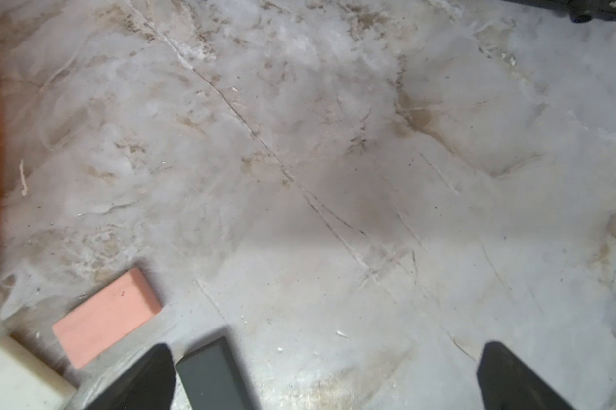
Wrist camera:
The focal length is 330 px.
fingertips to the right of the dark eraser seen at [222, 404]?
(a) Yes
(b) No
Answer:
(a)
Would reaching the pink eraser seen at [123, 306] require the gripper fingertips to move farther than 9 cm in a straight line?
(a) No
(b) Yes
Answer:
(b)
Which way does the pink eraser seen at [123, 306] have to go in the picture to reach the white eraser seen at [14, 384]? Up or down?
(a) up
(b) down
Answer:
(b)
Please say whether the pink eraser seen at [123, 306] appears left or right of the white eraser seen at [14, 384] in the photo.
(a) right
(b) left
Answer:
(a)
